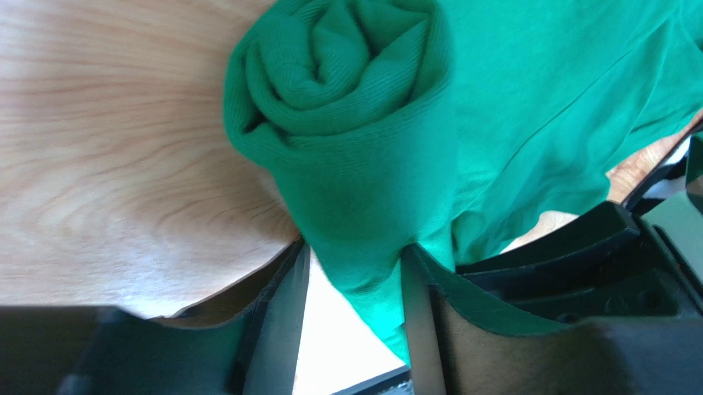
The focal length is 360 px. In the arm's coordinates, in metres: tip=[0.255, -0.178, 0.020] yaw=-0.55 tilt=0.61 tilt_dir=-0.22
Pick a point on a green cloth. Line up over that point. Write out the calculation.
Green cloth: pixel (438, 118)
Where the gripper would land: (354, 246)
Error right in the image ~ 0.018 m
Error up in the image ~ 0.061 m
Image right, in the arm's axes = (cos(yaw), sin(yaw)) = (cos(-0.55), sin(-0.55)) = (0.853, -0.523)
Image up, in the arm's axes = (-sin(yaw), cos(yaw)) = (0.523, 0.853)
Move = error right * image right + error up * image up = 0.018 * (0.853, -0.523) + 0.061 * (0.523, 0.853) = (0.047, 0.043) m
Goal = tip + move = (0.255, -0.178) + (0.047, 0.043) = (0.302, -0.135) m
Length of the move = sqrt(0.047**2 + 0.043**2) = 0.064 m
Lined up to begin with (within 0.02 m)? 0.064 >= 0.02, so no
